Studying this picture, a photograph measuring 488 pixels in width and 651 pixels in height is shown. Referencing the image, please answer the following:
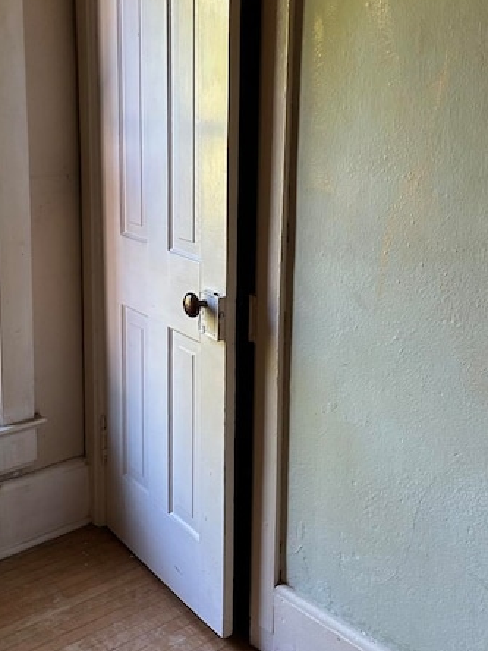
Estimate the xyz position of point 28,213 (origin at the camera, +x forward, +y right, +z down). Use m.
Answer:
(2.40, -0.63, -0.33)

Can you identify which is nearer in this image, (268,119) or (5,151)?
(268,119)

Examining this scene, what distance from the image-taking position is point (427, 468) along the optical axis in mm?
1728

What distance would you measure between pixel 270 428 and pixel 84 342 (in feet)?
2.79

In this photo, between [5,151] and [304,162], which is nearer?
[304,162]

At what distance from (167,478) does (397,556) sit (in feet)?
2.47

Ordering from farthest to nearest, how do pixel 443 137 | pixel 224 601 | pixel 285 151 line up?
pixel 224 601, pixel 285 151, pixel 443 137

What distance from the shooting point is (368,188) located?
1.71 meters

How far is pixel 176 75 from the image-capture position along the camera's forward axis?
201cm

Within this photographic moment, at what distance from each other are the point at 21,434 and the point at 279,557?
902mm

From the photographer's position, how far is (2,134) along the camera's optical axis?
7.47ft

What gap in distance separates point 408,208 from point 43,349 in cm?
134

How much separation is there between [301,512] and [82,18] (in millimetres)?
1490

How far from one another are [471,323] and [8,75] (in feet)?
4.73

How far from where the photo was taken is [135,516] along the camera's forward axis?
8.37 feet

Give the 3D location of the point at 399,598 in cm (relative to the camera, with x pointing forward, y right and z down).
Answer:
(184, 33, 57)

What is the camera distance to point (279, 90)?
1822 mm

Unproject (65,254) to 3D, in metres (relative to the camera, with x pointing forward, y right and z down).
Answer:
(2.53, -0.55, -0.22)

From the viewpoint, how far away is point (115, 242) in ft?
7.91

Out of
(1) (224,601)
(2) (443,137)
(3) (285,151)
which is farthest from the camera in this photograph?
(1) (224,601)

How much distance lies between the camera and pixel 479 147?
1510 millimetres

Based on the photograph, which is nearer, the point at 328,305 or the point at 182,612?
the point at 328,305

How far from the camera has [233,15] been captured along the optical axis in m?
1.80
